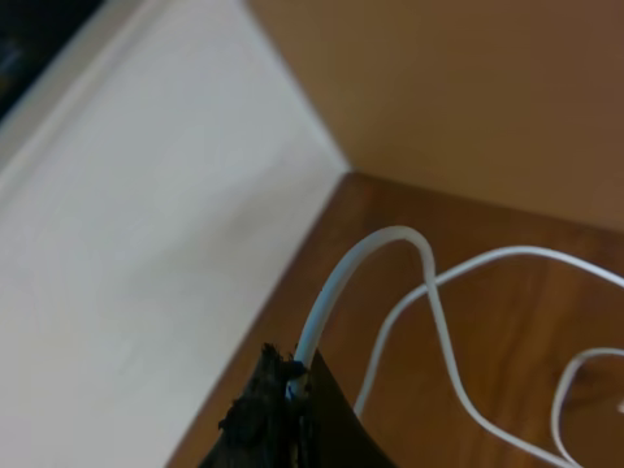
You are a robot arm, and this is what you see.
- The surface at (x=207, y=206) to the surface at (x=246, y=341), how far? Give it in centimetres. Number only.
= 21.0
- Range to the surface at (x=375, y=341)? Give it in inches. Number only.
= 19.9
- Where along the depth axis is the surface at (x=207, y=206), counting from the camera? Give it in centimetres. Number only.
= 48.0
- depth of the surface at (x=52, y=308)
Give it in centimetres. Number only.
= 37.5
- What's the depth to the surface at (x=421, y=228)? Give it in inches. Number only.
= 21.9
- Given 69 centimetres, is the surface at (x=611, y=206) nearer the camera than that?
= yes
